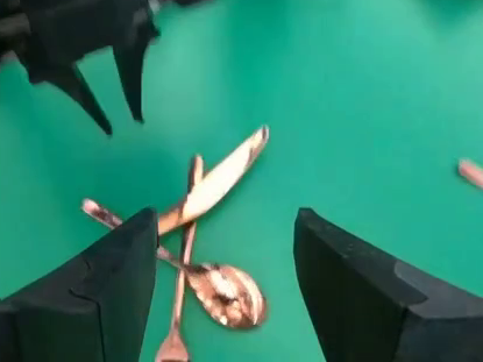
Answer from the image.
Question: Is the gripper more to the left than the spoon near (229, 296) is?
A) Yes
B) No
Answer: A

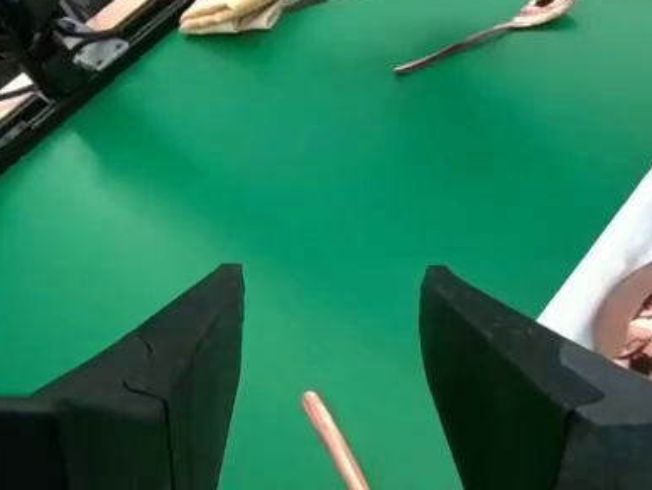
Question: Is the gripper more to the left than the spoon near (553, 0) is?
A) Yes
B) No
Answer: A

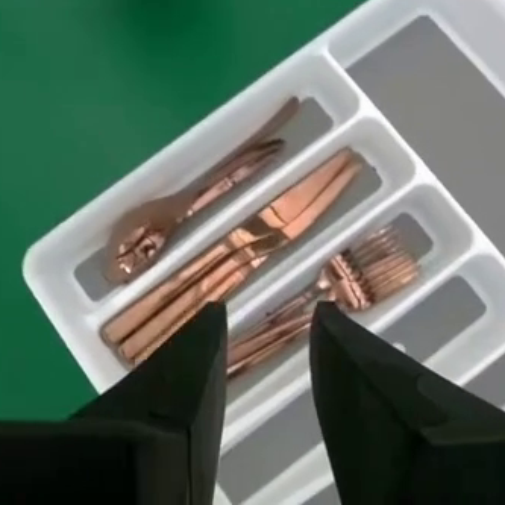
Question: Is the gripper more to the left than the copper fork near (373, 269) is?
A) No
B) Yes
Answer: B

